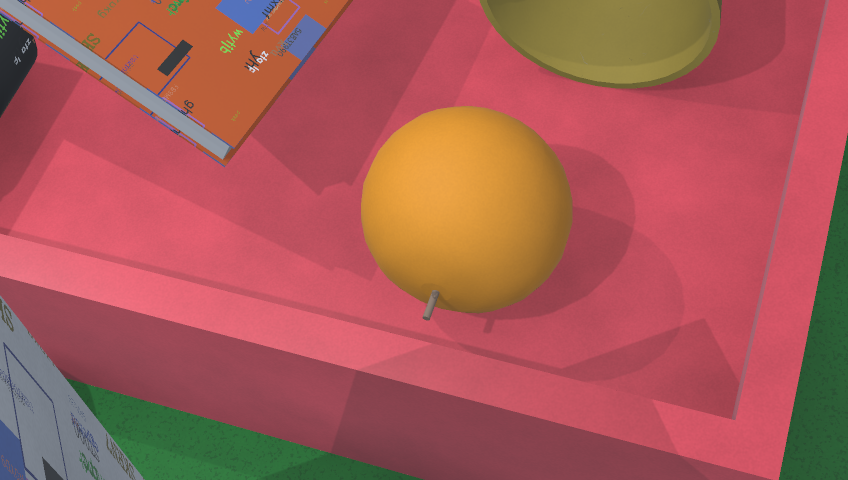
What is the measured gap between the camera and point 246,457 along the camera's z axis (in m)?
0.42

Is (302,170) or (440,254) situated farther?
(302,170)

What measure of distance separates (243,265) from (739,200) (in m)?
0.18

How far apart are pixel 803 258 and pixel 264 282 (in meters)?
0.19

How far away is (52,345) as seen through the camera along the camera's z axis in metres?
0.42

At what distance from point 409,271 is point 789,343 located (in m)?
0.12

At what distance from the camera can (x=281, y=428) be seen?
416 millimetres

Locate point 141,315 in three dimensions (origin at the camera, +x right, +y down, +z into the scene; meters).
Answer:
(-0.084, 0.022, 0.371)

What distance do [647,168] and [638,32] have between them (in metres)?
0.06

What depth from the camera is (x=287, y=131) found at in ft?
1.61

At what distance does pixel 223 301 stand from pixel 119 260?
113mm

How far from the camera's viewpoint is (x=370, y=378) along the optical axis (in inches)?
13.95

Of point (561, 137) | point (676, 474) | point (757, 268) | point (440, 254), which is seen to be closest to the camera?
point (676, 474)

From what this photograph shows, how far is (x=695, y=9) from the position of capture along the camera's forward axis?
471 mm

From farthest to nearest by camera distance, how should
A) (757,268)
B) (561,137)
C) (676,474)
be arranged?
(561,137) → (757,268) → (676,474)

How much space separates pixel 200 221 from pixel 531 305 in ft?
0.43

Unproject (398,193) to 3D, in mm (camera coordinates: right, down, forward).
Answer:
(-8, -15, 394)

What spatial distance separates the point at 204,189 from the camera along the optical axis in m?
0.48

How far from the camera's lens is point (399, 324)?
1.446 ft

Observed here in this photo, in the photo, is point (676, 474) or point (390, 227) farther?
point (390, 227)

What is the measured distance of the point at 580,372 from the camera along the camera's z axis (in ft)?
1.39

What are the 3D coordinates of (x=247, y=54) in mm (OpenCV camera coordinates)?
(-60, -64, 428)
